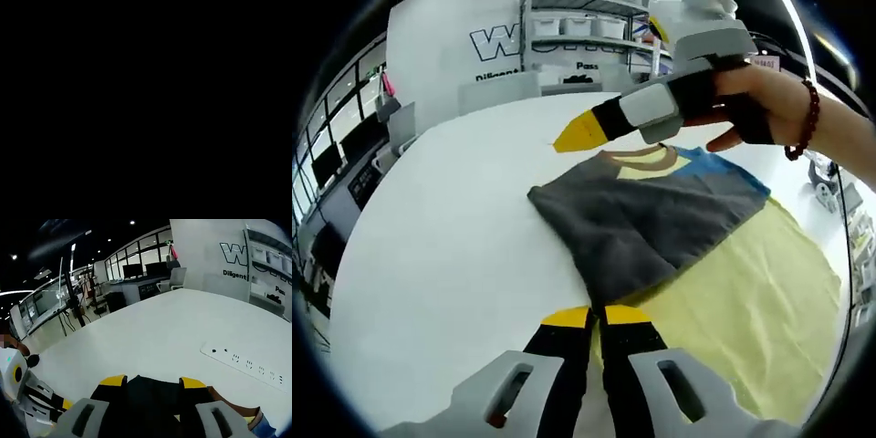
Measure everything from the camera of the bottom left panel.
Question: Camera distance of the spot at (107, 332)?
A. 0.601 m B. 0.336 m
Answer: B. 0.336 m

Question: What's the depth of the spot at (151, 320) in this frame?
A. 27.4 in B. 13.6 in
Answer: B. 13.6 in

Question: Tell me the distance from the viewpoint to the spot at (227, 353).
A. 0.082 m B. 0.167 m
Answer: B. 0.167 m

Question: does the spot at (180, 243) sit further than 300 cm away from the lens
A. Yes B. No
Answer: B. No

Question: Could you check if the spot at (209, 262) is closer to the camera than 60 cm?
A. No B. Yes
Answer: A. No

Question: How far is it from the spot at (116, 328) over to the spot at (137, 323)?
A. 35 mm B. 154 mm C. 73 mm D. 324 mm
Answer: C. 73 mm

